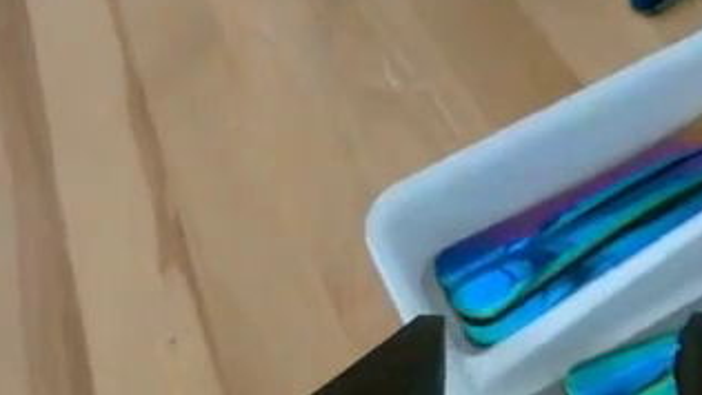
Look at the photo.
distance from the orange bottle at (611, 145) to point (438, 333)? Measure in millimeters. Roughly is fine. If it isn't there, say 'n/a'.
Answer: n/a
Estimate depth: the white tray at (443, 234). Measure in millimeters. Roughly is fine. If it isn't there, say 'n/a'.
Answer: 264 millimetres
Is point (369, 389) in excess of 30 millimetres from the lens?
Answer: Yes
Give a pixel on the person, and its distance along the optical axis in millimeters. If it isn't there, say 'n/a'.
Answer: n/a
